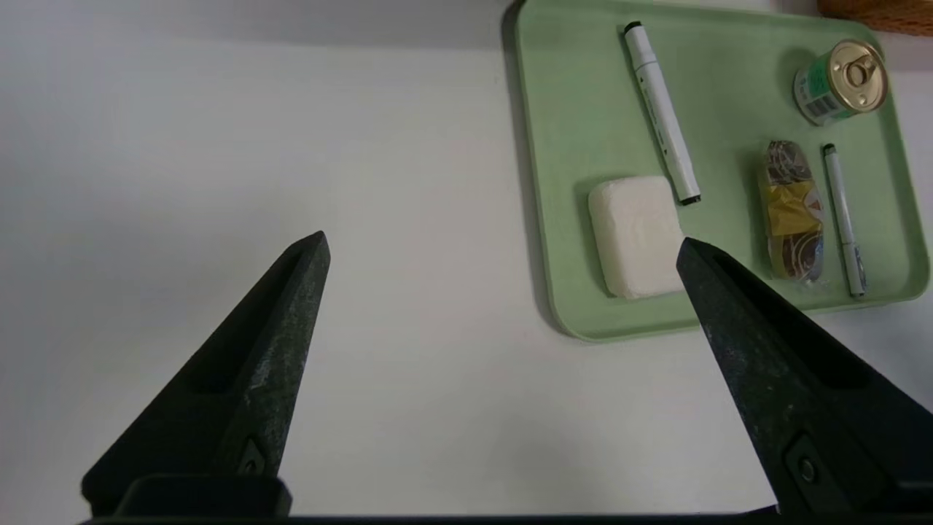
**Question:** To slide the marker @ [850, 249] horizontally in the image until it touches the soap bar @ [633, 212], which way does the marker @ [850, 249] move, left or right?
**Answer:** left

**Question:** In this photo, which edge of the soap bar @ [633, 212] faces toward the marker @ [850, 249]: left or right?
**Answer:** right

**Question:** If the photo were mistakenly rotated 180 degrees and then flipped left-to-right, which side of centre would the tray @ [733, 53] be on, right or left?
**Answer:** right

